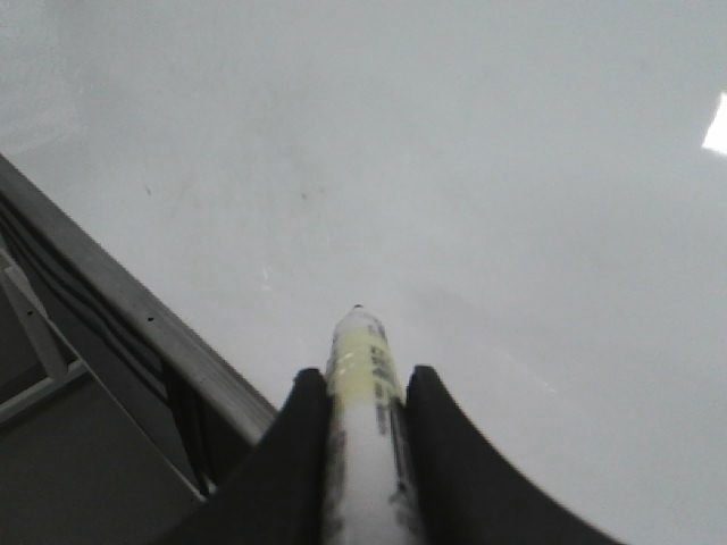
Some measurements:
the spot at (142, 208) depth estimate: 33 cm.
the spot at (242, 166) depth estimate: 30 cm.
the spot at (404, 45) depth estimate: 27 cm.
